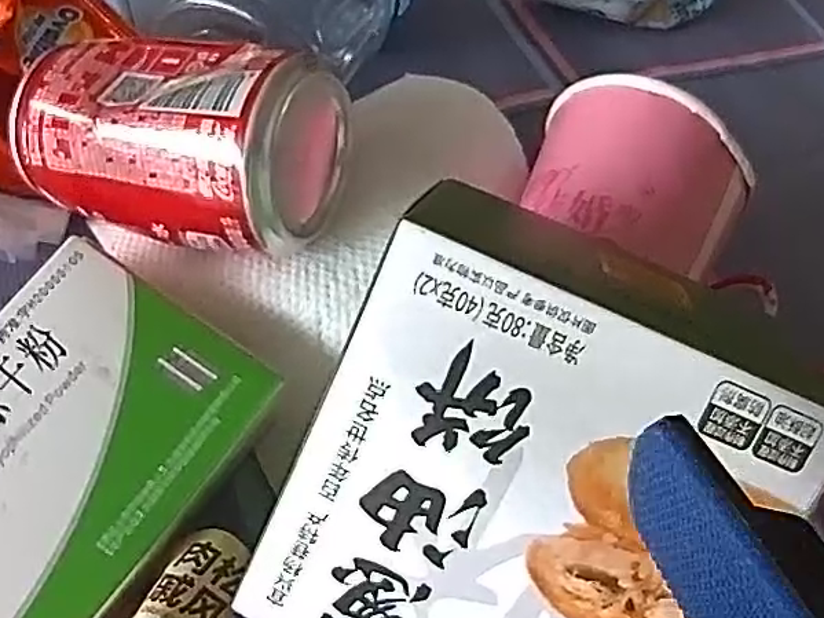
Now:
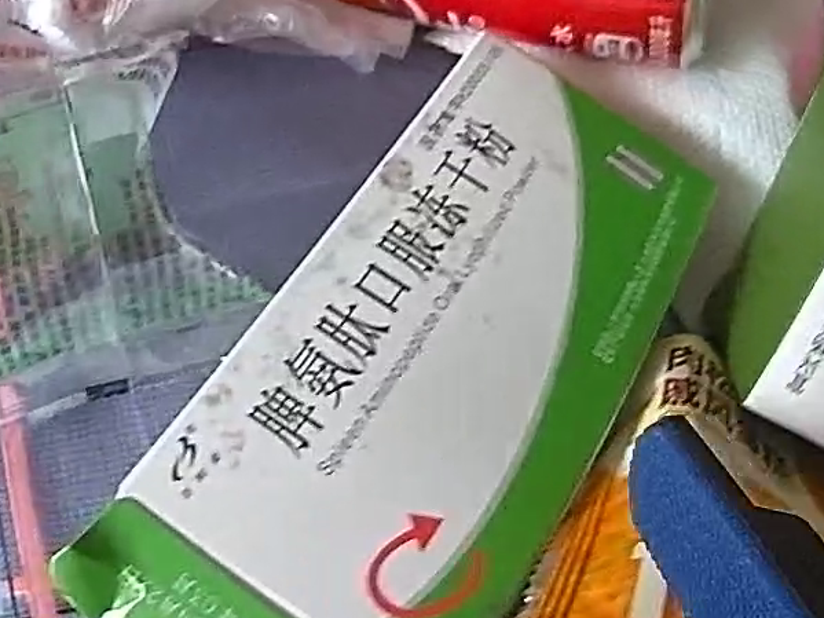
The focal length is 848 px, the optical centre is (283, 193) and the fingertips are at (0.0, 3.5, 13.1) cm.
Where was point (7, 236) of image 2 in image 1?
out of view
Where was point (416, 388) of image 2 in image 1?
out of view
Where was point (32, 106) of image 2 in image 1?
out of view
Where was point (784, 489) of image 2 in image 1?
out of view
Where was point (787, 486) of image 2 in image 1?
out of view
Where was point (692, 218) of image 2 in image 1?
[240, 418]
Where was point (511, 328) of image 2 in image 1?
[22, 517]
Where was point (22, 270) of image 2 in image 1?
out of view
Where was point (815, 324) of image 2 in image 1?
[281, 547]
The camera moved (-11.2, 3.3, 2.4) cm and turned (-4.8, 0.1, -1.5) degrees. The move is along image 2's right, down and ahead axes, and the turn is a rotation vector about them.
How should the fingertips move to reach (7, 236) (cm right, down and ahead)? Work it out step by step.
Same point in image 1: out of view, so can't triangulate
Depth ≈ 17.9 cm
Right of the camera ≈ -6.0 cm
Down from the camera ≈ 0.9 cm
From the fingertips = (right, down, depth) − fingertips = (-6.0, 0.9, 17.9) − (0.0, 3.5, 13.1) = (-6.0, -2.6, 4.8) cm
Between the fingers? no
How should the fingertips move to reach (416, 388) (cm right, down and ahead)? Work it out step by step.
Same point in image 1: out of view, so can't triangulate
Depth ≈ 16.1 cm
Right of the camera = (x − centre x) × depth / focal length = (416 − 283) × 16.1 / 848 = 2.5 cm
Down from the camera = (y − centre y) × depth / focal length = (388 − 193) × 16.1 / 848 = 3.7 cm
From the fingertips = (right, down, depth) − fingertips = (2.5, 3.7, 16.1) − (0.0, 3.5, 13.1) = (2.5, 0.2, 3.0) cm
Between the fingers? no
